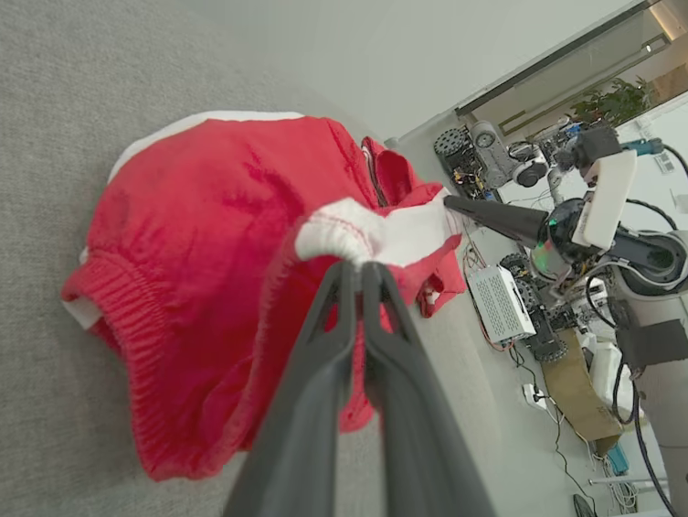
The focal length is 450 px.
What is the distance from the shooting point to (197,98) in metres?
0.281

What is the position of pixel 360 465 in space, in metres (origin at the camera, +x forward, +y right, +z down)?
(0.279, 0.010, 0.129)

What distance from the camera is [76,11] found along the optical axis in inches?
8.86

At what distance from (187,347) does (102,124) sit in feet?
0.383

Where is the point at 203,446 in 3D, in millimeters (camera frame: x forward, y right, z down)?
(155, -49, 65)

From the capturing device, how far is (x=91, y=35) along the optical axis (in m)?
0.227

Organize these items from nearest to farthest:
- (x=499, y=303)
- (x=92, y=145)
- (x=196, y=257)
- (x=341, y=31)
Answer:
1. (x=196, y=257)
2. (x=92, y=145)
3. (x=341, y=31)
4. (x=499, y=303)

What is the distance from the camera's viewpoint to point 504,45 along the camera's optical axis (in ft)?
3.192

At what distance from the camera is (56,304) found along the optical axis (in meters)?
0.156

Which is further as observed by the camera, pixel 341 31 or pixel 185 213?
pixel 341 31

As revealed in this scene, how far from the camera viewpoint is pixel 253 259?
18.9 cm

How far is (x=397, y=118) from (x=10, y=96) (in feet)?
3.376

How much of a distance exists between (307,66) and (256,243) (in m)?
0.751

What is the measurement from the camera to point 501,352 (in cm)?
217.5

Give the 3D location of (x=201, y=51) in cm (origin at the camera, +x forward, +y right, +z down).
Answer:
(31.9, -10.4, -15.1)

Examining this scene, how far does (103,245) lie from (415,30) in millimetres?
839

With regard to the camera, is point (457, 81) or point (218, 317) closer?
point (218, 317)

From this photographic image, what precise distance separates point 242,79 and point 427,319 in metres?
0.293

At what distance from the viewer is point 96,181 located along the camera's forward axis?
19.0cm

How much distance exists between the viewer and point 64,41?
20.8 centimetres

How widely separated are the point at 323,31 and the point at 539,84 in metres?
4.023

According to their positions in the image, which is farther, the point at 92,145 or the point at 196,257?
the point at 92,145

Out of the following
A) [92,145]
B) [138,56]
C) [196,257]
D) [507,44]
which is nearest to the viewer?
[196,257]
